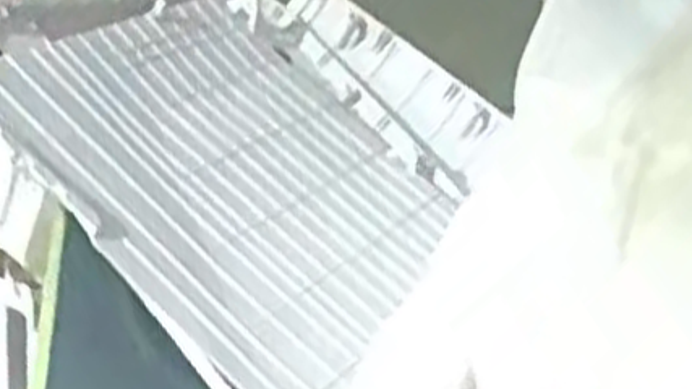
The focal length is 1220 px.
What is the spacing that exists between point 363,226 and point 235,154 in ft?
0.43

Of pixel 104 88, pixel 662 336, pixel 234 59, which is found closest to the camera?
pixel 662 336

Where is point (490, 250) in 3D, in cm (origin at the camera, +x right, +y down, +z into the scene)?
(9.9, 3.9, 85.2)

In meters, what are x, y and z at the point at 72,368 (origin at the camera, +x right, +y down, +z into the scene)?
(-0.195, 0.124, 0.856)

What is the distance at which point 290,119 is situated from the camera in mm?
1132

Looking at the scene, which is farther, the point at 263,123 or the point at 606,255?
the point at 263,123

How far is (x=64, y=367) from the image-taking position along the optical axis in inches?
33.87

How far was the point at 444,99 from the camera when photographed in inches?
50.04

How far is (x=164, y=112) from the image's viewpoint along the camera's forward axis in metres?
1.05

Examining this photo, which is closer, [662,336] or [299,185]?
[662,336]

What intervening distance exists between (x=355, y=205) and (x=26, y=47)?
0.32m

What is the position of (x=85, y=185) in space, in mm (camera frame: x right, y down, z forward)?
(-189, -7, 873)

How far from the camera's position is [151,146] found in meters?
1.02

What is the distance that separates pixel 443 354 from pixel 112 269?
0.24 m

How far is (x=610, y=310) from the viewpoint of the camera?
2.651 feet

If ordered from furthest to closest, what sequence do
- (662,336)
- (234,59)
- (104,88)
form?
1. (234,59)
2. (104,88)
3. (662,336)

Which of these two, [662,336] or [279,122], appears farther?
[279,122]

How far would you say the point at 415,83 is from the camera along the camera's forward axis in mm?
1272

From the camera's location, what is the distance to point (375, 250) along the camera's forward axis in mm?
1045

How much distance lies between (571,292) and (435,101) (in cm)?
47.2

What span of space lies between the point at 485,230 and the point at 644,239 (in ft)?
0.34

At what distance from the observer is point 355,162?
1145mm

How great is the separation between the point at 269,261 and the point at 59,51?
253 millimetres
